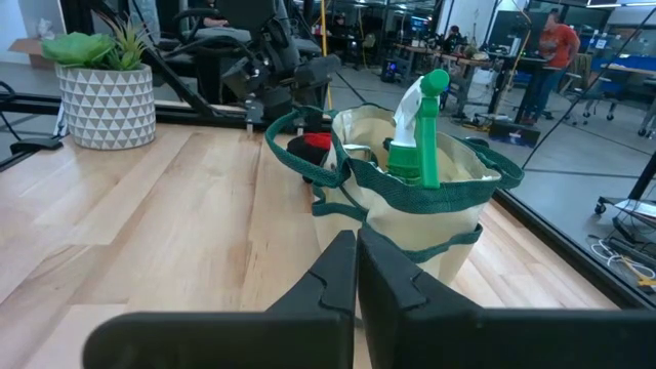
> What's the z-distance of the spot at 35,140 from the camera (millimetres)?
Approximately 524 millimetres.
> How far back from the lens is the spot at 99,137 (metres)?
Approximately 0.527 metres.
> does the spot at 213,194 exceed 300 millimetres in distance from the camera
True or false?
True.
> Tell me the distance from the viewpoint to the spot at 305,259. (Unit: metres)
Approximately 0.356 metres.
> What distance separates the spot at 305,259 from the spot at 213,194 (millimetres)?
Approximately 181 millimetres.
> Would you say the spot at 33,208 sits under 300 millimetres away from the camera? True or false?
False.
